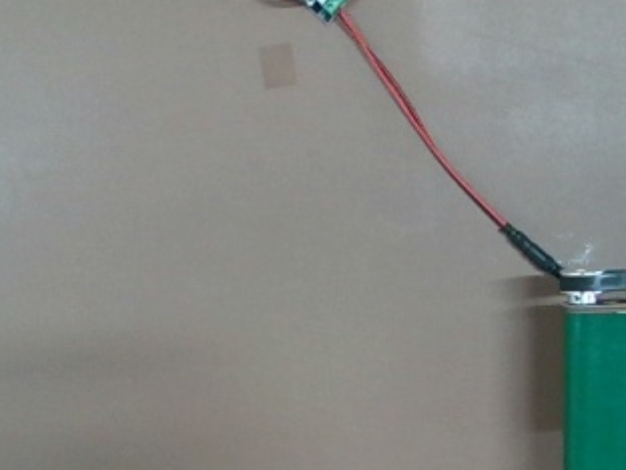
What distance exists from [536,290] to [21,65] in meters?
0.412

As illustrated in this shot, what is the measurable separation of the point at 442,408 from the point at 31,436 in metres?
0.321

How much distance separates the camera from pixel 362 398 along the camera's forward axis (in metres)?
0.581

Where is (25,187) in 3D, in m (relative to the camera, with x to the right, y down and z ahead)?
(-0.216, -0.035, 0.585)

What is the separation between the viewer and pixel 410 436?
0.581m

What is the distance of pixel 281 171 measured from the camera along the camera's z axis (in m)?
0.577

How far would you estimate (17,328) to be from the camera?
23.20 inches

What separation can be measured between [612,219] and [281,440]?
0.293 meters

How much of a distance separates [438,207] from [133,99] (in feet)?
0.774

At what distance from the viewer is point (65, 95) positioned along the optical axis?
580mm

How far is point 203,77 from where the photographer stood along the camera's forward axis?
57.6cm

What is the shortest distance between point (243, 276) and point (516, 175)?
211 millimetres

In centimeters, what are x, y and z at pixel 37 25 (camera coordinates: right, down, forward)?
(-20.1, -15.1, 57.9)

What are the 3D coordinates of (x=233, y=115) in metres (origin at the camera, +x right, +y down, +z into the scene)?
(-0.058, -0.085, 0.576)

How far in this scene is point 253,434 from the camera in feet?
1.921

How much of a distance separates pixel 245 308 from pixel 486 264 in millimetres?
181

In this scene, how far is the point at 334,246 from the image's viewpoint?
0.578 m

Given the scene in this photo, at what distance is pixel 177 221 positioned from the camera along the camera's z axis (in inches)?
22.88
